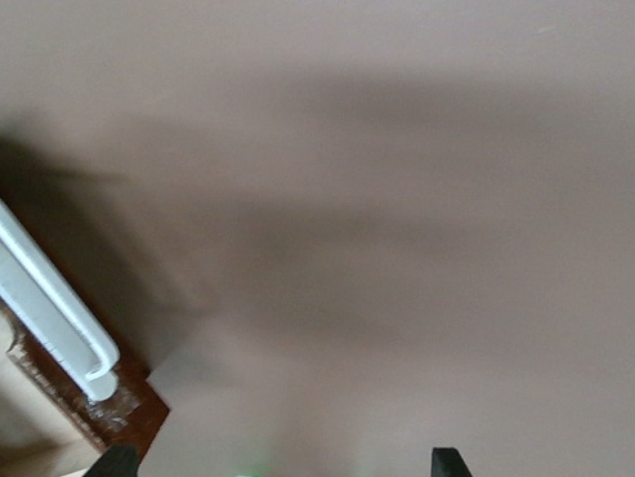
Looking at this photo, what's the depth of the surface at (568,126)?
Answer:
It's about 39.4 centimetres away.
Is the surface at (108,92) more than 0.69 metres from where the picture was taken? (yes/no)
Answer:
no
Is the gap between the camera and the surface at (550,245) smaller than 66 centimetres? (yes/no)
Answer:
yes
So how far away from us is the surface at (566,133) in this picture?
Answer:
The depth is 39.7 centimetres.
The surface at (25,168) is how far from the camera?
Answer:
The depth is 51.7 centimetres.
